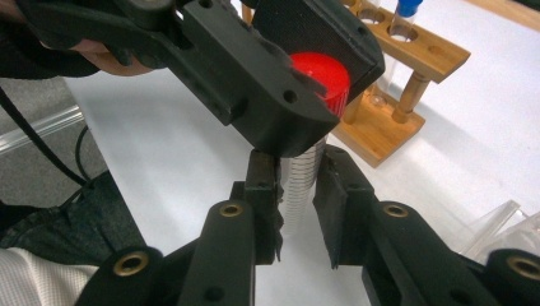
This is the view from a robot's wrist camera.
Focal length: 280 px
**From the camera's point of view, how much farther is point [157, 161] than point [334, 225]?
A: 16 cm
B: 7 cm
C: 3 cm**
A

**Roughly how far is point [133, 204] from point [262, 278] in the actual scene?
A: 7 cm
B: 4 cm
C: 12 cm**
C

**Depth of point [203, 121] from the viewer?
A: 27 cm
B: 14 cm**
A

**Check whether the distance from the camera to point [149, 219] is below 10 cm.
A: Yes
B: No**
B

